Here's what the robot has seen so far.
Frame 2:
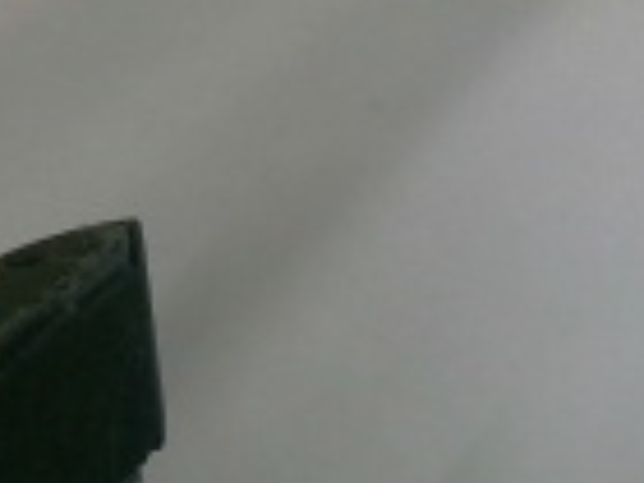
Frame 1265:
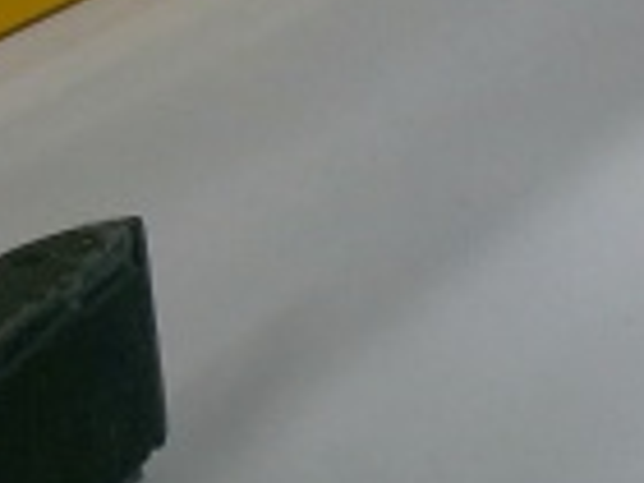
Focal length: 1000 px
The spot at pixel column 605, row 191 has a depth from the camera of 0.19 metres.
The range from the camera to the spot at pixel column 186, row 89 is 0.22 metres.
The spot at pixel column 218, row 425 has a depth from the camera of 0.17 metres.
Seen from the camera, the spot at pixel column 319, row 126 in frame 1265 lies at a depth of 0.21 metres.
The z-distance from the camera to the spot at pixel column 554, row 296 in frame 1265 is 0.17 metres.
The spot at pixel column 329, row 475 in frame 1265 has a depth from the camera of 0.16 metres.
